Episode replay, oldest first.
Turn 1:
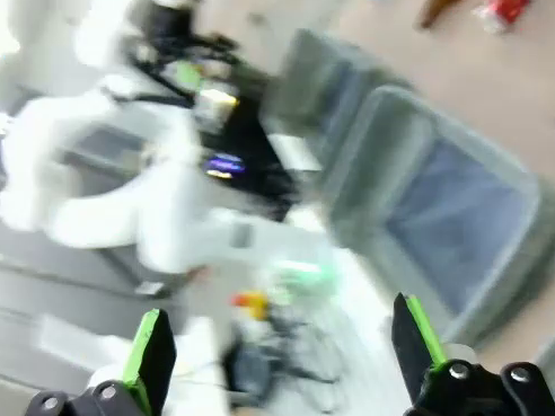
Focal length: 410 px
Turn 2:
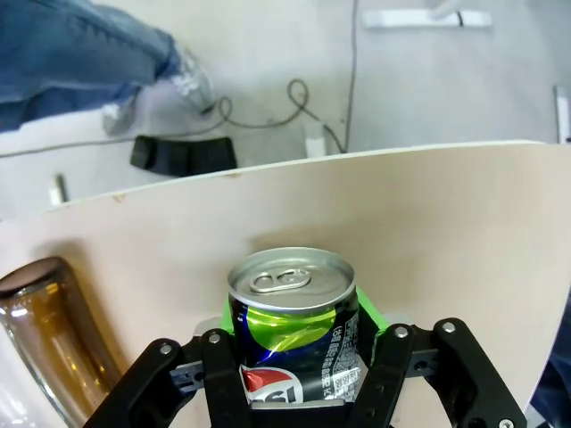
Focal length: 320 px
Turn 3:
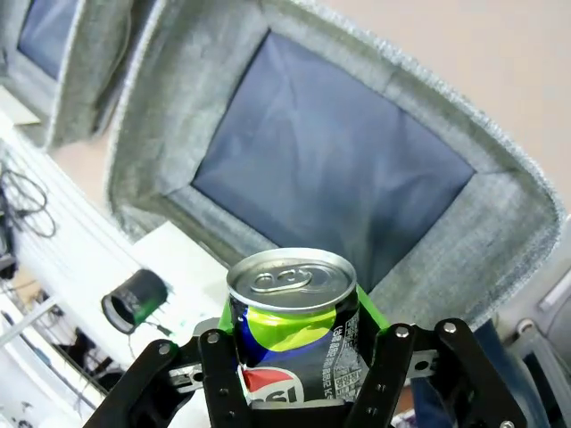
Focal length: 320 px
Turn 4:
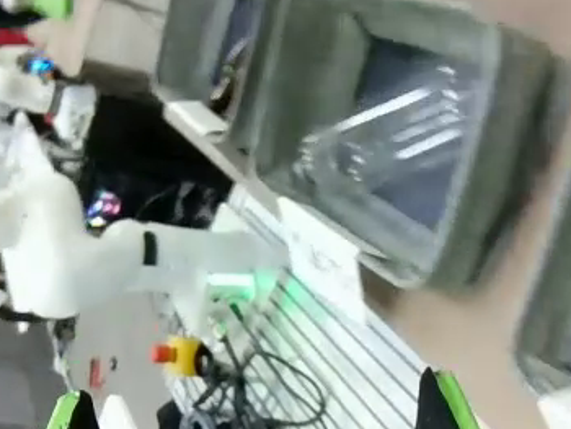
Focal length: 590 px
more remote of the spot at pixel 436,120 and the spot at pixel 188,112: spot at pixel 188,112
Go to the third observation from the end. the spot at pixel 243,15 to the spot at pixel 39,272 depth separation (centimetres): 68
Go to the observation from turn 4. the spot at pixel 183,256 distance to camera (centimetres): 96
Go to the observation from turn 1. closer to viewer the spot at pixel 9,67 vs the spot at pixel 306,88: spot at pixel 306,88
